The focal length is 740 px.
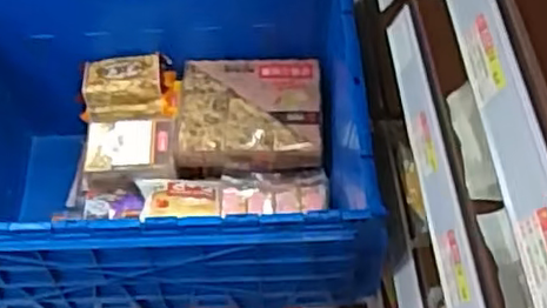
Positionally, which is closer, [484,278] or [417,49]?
[484,278]

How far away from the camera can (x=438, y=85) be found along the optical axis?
0.724m

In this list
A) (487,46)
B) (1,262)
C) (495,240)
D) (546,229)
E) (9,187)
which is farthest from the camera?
(9,187)

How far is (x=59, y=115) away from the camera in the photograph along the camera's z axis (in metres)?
1.148

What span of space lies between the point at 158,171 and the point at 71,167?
0.191 metres

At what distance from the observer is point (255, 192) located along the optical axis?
1.053m

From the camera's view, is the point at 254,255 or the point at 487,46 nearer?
the point at 487,46

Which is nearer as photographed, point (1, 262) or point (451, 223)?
point (451, 223)

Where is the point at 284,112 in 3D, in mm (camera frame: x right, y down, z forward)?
(15, -62, 1089)

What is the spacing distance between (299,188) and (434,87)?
1.227 ft

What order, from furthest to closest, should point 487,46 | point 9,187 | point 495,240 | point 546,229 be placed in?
point 9,187, point 495,240, point 487,46, point 546,229

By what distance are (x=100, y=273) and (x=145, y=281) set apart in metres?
0.054

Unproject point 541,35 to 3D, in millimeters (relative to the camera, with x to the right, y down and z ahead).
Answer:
(178, -79, 499)

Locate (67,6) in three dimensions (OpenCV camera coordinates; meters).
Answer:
(-0.301, -0.216, 1.059)

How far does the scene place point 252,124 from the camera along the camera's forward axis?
1.088 m

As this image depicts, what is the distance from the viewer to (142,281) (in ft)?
2.938

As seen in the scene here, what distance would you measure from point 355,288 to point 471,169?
0.320 m

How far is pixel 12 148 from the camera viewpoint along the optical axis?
1.106 metres

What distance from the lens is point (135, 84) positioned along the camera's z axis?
3.639ft

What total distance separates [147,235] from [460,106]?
0.365 m

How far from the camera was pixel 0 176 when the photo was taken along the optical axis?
1059 mm

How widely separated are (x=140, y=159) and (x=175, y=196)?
0.260ft

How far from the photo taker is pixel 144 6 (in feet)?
3.494
